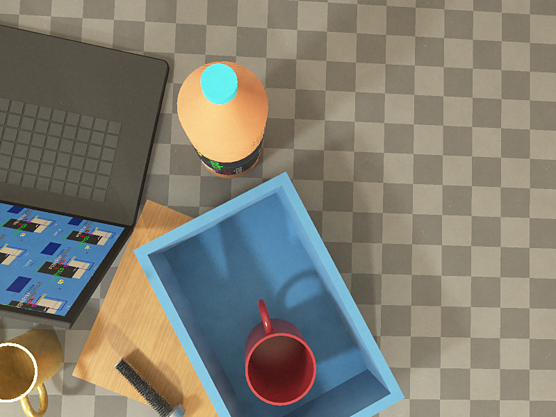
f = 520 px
How far does the camera sit from the surface at (68, 168), in cm? Return JSON.
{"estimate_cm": 71.2}
how far between the surface at (302, 80) and the mug @ (23, 368)
Measure in cm. Return JSON.
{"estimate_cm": 55.0}
depth check: the bolt @ (149, 392) vs the bottle @ (224, 117), which is farther
Return JSON.
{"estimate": "bolt"}
Range to the surface at (427, 383), in cm? Return JSON.
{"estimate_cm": 73.8}
Under 100 centimetres from the camera, the surface at (233, 162)? Return JSON.
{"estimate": true}
